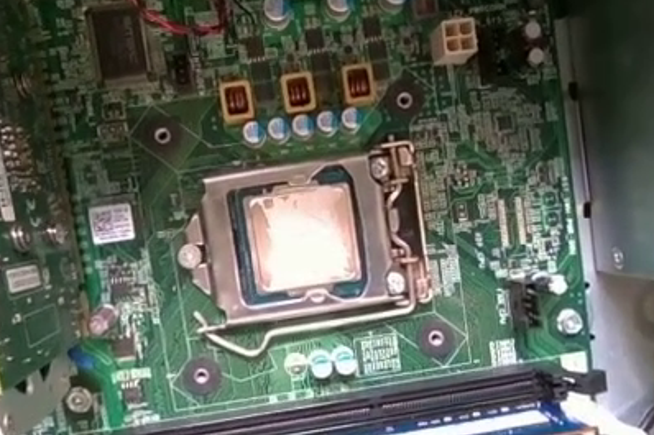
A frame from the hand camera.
(1) Would you say the processor socket at <308, 238> is wider than 10 cm? (yes/no)
Solution: No.
(2) Length of the processor socket at <308, 238>?
Solution: About 7.3 cm.
(3) What's the z-distance of the green motherboard at <345, 97> from the camera?
Solution: About 19.2 cm.
